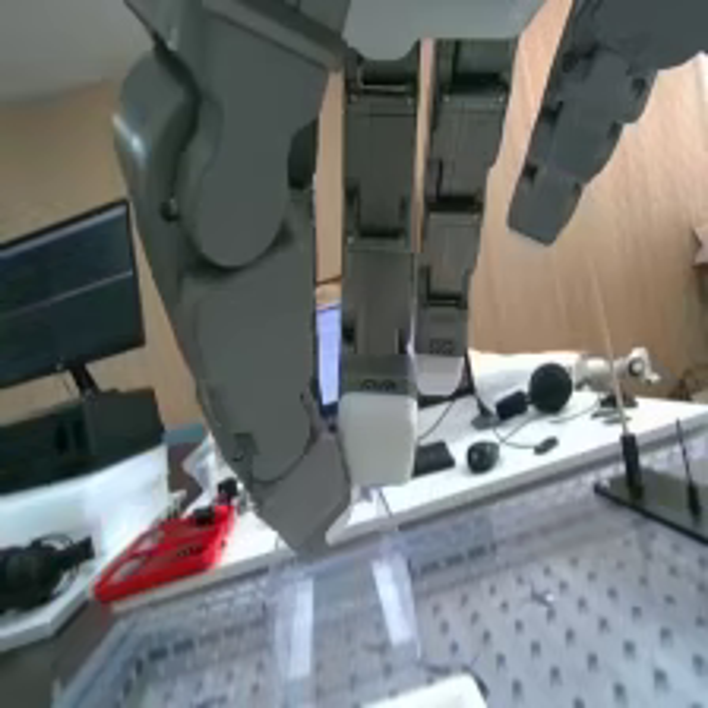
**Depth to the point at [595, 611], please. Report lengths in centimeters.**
30.1 cm.

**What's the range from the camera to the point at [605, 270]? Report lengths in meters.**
2.864 m.

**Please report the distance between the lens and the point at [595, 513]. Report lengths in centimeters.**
43.0 cm.

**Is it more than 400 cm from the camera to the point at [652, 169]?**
No.

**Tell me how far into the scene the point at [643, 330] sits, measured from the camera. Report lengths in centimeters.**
290.8 cm.

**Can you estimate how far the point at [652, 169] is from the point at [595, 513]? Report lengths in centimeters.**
328.6 cm.

